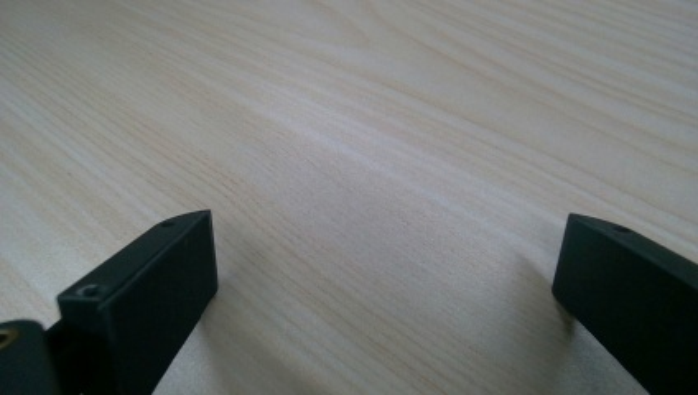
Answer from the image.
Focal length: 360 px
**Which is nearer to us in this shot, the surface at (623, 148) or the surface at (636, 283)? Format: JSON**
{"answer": "surface at (636, 283)"}

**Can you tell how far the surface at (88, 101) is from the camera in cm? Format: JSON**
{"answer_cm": 13.4}

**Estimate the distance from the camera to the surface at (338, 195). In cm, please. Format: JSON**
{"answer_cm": 11.5}

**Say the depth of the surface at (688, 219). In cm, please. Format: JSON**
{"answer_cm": 11.0}

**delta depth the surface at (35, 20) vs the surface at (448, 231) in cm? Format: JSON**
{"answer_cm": 4.6}

